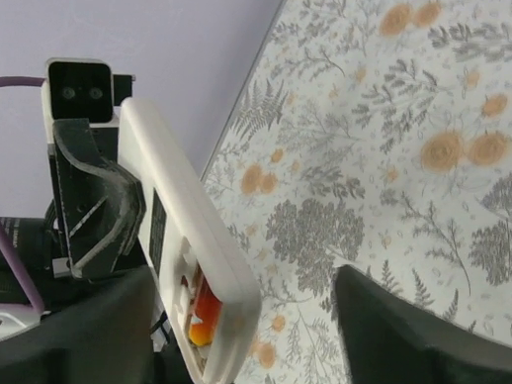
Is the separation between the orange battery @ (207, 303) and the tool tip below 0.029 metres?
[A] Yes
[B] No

[A] Yes

